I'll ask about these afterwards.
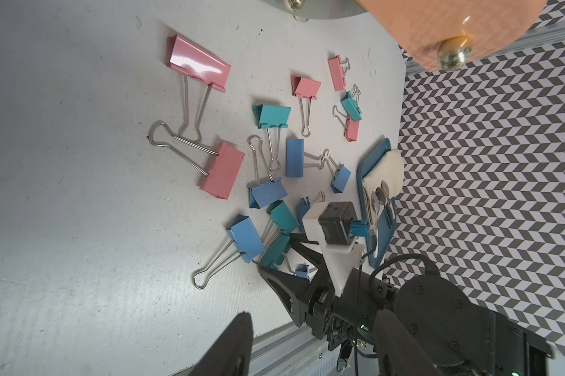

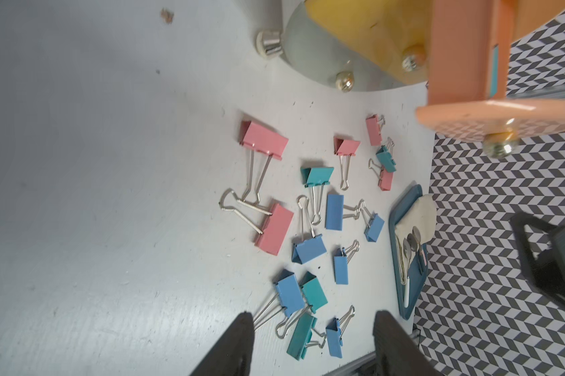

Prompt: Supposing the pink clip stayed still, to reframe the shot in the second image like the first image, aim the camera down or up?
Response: down

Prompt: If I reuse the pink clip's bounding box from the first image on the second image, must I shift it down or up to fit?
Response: down

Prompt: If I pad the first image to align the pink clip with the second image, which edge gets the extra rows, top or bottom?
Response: top

